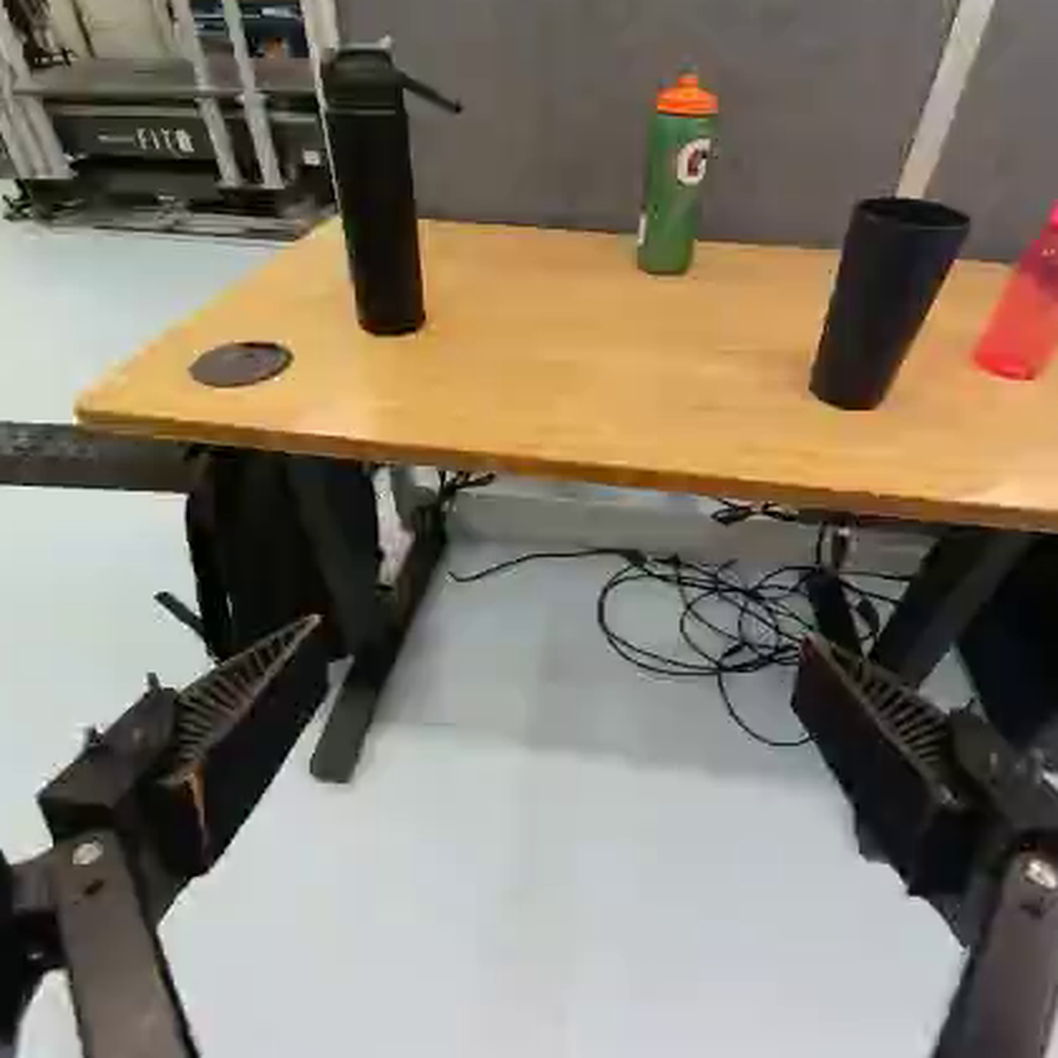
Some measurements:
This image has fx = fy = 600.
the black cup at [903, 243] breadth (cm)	8
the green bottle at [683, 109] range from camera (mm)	687
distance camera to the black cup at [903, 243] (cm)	45
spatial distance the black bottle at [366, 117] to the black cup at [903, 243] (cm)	45
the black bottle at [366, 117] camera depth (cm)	50
